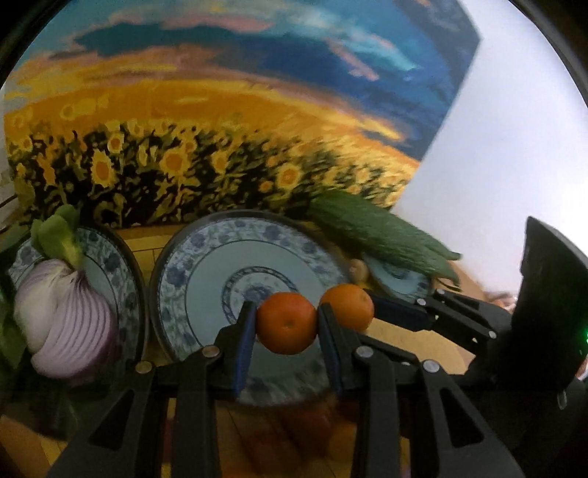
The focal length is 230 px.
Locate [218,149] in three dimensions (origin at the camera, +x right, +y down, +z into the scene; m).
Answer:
(-0.053, -0.082, 0.163)

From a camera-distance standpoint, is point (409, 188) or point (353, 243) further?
point (409, 188)

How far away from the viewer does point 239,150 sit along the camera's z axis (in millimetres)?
172

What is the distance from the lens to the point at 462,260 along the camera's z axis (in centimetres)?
38.3

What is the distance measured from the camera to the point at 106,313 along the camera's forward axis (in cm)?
8.5

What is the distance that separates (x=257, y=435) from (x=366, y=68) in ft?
0.991

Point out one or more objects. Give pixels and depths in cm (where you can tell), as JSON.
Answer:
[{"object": "orange", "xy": [287, 323], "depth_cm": 10.8}, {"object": "onion", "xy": [66, 324]}, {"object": "plate", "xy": [206, 279], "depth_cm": 16.7}]

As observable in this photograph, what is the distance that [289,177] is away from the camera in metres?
0.216

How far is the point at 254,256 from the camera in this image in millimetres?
199

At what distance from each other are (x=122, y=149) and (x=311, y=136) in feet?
0.536

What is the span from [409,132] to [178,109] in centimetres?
26.2

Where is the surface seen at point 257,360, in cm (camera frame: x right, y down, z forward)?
(-1.9, 7.7, 14.5)

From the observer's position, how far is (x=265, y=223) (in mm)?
218

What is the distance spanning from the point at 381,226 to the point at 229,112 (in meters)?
0.185

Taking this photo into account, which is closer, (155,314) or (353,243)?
(155,314)

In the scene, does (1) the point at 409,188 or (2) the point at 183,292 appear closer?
(2) the point at 183,292

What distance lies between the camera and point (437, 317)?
0.122 meters

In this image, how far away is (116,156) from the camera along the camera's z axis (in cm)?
12.4
